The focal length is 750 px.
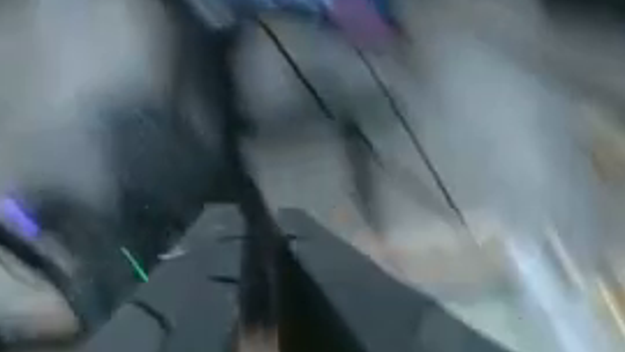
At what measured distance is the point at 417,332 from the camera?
2.81 inches

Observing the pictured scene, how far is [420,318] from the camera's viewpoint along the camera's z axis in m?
0.074

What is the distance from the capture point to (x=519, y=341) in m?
0.644

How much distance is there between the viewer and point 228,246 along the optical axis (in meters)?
0.089

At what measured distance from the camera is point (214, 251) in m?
0.089
